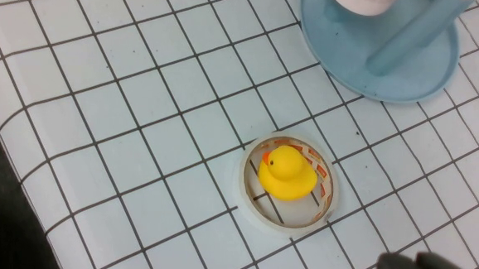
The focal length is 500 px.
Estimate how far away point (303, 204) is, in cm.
44.0
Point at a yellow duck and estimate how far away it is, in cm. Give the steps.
Pixel: (286, 174)
Edges: (270, 151), (301, 197)
Size in pixels = sqrt((301 - 270)**2 + (197 - 151)**2) = 55 px
Physical size ~ 4.9 cm
Depth = focal length * physical size / size in pixels = 500 * 4.9 / 55 = 44.5 cm
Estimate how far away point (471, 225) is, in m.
0.481
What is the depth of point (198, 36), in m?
0.476
